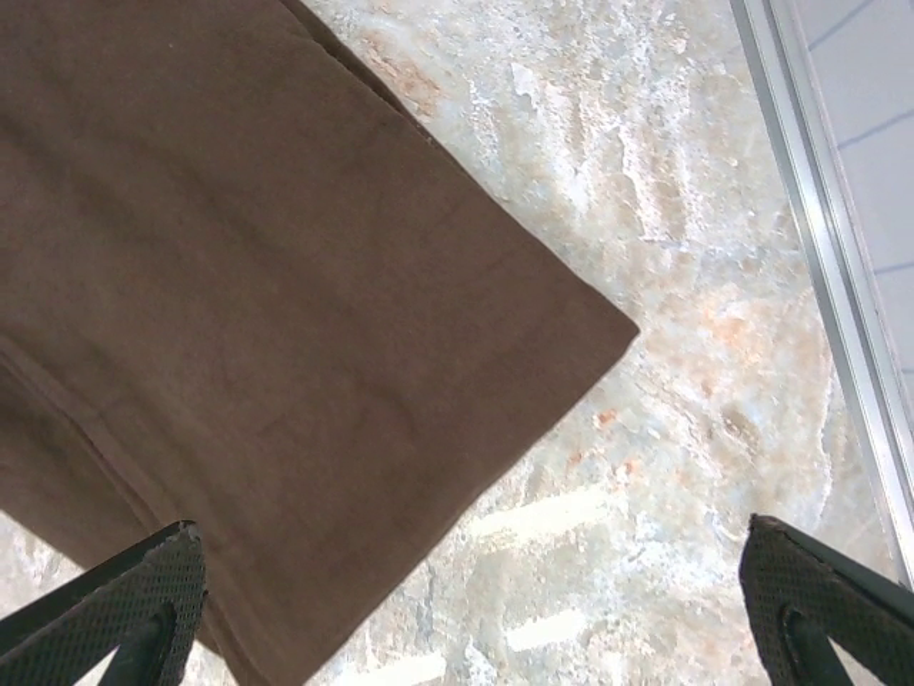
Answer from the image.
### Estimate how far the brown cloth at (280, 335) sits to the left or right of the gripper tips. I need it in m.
Just about 0.089 m to the left.

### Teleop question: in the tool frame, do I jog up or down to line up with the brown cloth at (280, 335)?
Move down.

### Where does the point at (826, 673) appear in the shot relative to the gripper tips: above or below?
The point at (826, 673) appears below the gripper tips in the shot.

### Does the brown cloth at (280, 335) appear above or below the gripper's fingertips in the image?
In the image, the brown cloth at (280, 335) is above the gripper's fingertips.

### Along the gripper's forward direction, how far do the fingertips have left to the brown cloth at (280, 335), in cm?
Roughly 17.0 cm.

